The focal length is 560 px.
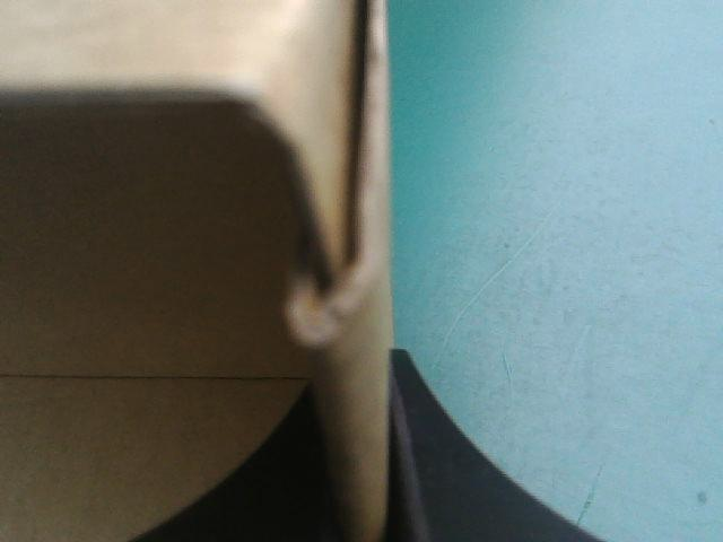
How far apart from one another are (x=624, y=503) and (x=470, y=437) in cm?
5.4

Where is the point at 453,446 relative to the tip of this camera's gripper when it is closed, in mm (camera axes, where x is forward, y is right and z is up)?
(-39, 13, 2)

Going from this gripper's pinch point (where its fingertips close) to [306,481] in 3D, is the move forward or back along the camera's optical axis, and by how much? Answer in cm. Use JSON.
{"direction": "back", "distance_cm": 5.0}

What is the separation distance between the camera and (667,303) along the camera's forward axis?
221mm

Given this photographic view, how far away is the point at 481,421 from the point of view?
8.30 inches

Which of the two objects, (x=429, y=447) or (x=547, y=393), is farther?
(x=547, y=393)

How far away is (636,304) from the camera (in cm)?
22.3

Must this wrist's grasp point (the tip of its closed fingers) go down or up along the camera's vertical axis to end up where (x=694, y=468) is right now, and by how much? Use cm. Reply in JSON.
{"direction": "down", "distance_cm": 4.4}

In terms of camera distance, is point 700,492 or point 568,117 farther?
point 568,117

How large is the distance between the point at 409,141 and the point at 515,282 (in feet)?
0.30

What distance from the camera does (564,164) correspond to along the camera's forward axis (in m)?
0.26

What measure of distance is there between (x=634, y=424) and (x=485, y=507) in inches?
6.43

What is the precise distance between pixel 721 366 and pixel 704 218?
64mm

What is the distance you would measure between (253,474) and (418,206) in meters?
0.20

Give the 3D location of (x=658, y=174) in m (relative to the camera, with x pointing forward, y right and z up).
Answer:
(0.248, 0.131, 0.031)

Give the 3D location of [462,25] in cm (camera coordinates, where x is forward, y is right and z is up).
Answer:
(31.4, 5.7, 12.3)

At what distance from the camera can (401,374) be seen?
0.355ft

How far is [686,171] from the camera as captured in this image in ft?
0.81

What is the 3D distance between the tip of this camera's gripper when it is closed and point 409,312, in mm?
116

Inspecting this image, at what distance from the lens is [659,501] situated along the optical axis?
0.19 metres

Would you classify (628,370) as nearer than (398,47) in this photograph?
Yes

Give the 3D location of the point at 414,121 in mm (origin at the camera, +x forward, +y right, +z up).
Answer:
(287, 28, 64)

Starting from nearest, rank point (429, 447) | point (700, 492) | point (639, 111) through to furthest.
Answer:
point (429, 447)
point (700, 492)
point (639, 111)

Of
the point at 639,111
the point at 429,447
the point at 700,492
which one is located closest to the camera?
the point at 429,447

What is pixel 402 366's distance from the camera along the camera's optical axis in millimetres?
111

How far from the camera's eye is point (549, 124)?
0.27 m

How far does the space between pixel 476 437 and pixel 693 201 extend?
0.14m
